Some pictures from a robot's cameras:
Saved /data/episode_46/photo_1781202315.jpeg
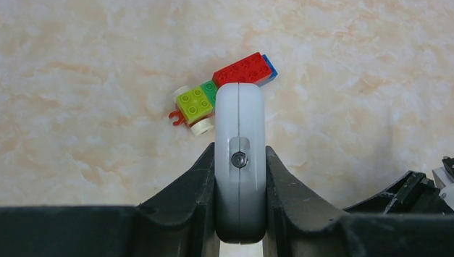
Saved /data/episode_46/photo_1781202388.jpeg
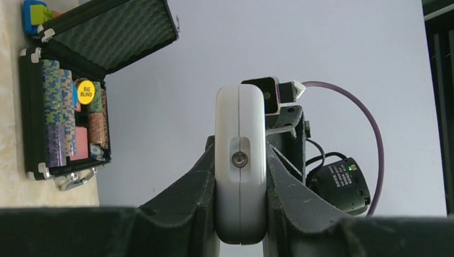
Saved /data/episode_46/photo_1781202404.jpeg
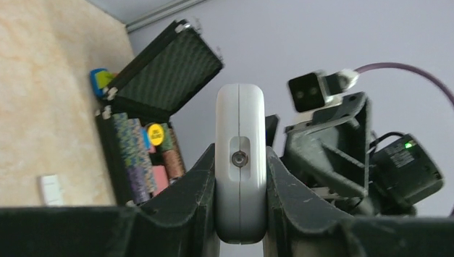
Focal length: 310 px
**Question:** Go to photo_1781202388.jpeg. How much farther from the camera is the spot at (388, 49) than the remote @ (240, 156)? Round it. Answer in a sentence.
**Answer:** The range offset of the spot at (388, 49) beyond the remote @ (240, 156) is 0.75 metres.

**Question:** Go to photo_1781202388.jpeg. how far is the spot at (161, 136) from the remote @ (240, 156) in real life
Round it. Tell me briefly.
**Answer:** Straight-line distance, the remote @ (240, 156) to the spot at (161, 136): 0.75 metres.

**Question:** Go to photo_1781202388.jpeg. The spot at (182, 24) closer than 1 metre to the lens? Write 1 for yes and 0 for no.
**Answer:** 1

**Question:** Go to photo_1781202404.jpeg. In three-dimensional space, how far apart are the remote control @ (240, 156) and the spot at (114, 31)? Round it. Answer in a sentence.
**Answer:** The vector from the remote control @ (240, 156) to the spot at (114, 31) has a length of 0.80 metres.

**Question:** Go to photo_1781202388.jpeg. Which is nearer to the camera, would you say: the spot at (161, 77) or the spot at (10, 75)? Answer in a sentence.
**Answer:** Between the spot at (161, 77) and the spot at (10, 75), the one closer to the camera is the spot at (10, 75).

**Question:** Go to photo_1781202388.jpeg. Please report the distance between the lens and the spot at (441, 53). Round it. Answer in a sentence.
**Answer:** In camera coordinates, the spot at (441, 53) has a depth of 2.28 metres.

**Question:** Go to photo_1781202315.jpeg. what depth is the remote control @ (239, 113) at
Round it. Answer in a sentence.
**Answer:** From the lens, the remote control @ (239, 113) is about 0.10 metres away.

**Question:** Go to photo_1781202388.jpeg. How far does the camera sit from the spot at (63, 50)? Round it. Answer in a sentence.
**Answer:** From where the picture was taken, the spot at (63, 50) is about 0.56 metres away.

